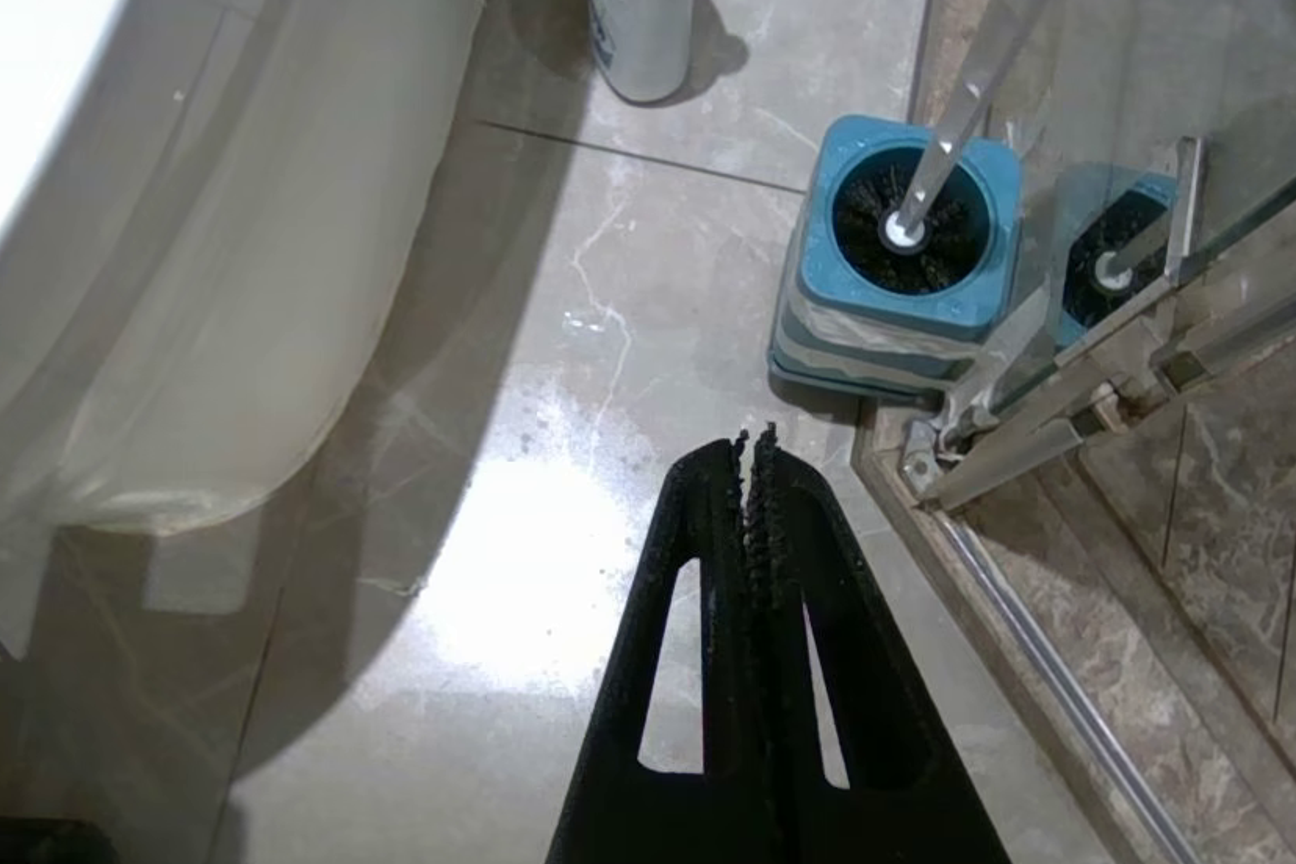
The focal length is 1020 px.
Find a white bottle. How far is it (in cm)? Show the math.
Pixel: (655, 75)
Edge pixels: (592, 32), (691, 32)
Apparent size = 691 - 592 = 99 px
Actual size ≈ 5.8 cm
Distance = focal length · actual size / apparent size = 1020 · 5.8 / 99 = 59.8 cm
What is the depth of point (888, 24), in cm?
67.6
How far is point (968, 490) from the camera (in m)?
0.519
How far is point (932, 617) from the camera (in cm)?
61.3
